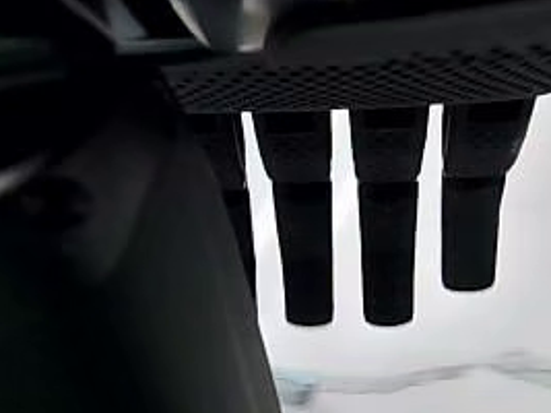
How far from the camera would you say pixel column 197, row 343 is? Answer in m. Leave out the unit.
0.051
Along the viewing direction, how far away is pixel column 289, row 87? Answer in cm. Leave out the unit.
6.6
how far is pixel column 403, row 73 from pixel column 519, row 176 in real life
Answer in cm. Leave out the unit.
36.2
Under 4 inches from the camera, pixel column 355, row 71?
Yes
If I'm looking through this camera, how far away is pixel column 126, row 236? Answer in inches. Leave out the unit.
1.8
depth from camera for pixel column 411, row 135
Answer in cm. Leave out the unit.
13.2
